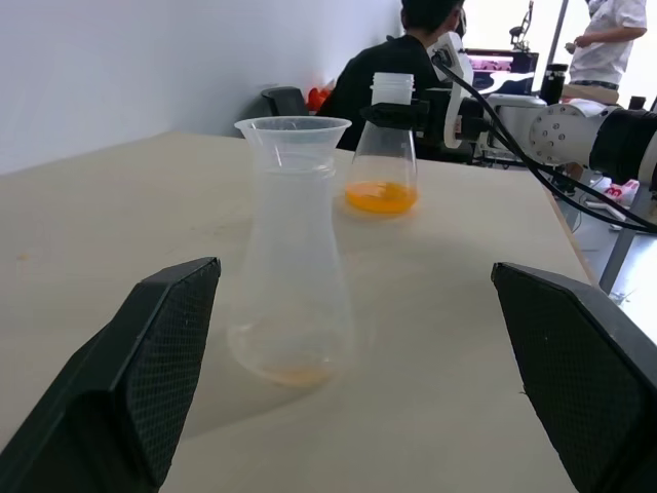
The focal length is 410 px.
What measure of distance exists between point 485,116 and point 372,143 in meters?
0.116

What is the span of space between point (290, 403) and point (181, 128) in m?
0.764

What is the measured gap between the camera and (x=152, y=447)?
0.064 metres

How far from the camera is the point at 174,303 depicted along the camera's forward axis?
0.072 m

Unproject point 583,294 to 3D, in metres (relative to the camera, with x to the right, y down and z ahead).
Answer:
(0.047, 0.008, 0.073)

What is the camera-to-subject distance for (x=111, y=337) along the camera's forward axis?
63 mm

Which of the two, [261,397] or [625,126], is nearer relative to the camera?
[261,397]

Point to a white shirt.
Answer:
[606, 64]

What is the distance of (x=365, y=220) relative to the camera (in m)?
0.467

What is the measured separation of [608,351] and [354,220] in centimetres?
40.6

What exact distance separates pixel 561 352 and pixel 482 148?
1.177 ft

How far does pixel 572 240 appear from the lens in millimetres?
450

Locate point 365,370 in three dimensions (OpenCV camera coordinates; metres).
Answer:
(0.023, 0.075, 0.247)

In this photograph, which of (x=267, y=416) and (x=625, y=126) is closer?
(x=267, y=416)

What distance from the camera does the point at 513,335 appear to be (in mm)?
92

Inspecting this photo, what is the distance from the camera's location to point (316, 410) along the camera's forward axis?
0.722ft

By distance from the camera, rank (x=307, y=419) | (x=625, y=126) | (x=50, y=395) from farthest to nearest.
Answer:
(x=625, y=126) > (x=307, y=419) > (x=50, y=395)

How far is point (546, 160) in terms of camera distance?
38.1 cm
